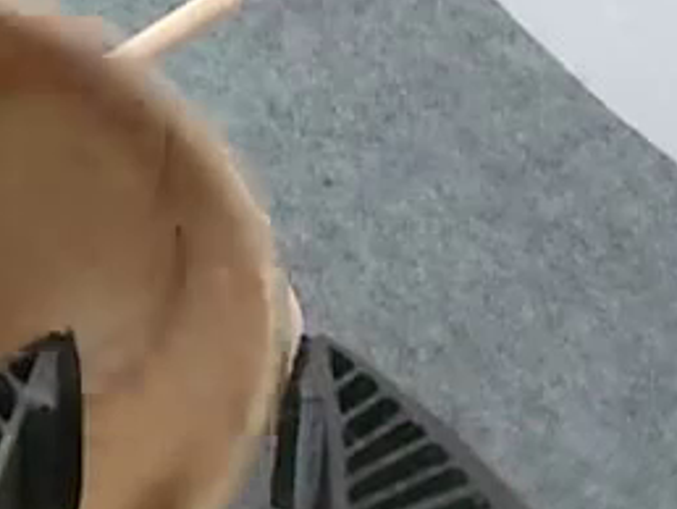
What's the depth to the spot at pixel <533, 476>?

384 mm

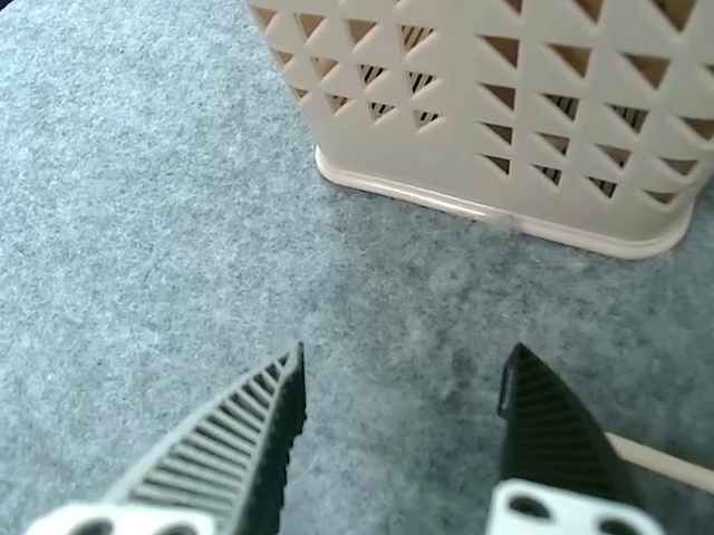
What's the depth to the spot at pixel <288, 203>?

217 mm

